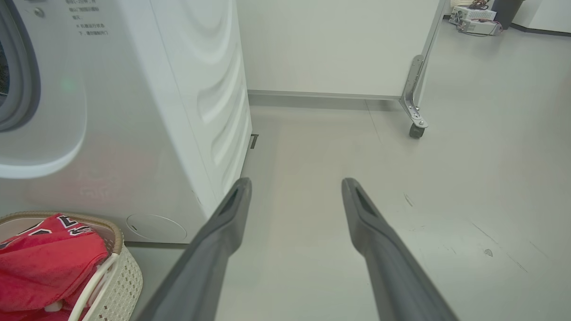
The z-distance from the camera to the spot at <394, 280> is 6.1 cm.
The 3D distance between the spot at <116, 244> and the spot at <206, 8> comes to 42.4 cm.
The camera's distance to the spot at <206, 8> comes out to 41.9 cm.
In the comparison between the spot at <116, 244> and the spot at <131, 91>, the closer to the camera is the spot at <131, 91>.
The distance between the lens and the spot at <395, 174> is 68.8 cm.
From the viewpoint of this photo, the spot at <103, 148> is 31.0 cm away.
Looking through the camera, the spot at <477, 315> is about 38.5 cm away.
